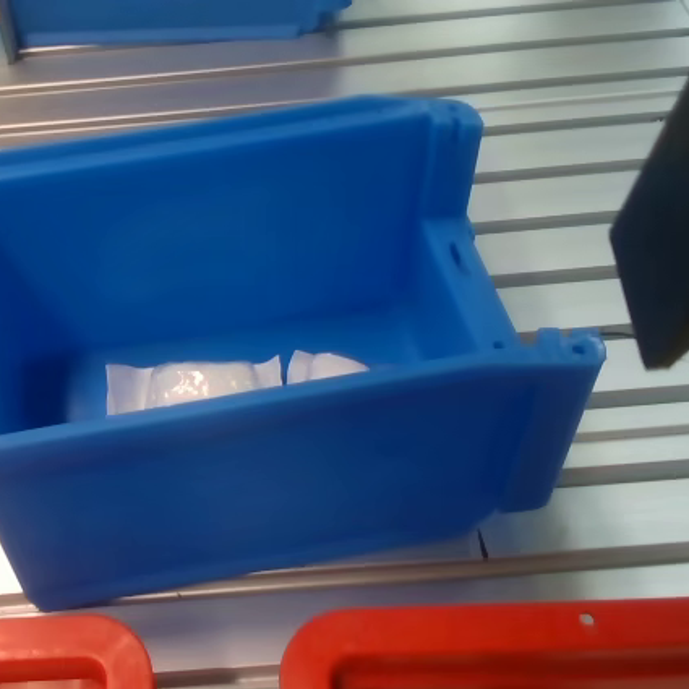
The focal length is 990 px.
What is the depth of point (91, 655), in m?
0.318
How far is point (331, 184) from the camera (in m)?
0.437
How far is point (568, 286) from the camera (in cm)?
50.8
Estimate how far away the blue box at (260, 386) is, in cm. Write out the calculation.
Actual size ≈ 18.8 cm
Endpoints: (221, 120), (287, 564)
Size in pixels = √((287 - 221)² + (564 - 120)²) = 449 px
Depth = focal length × actual size / size in pixels = 990 × 18.8 / 449 = 41.5 cm
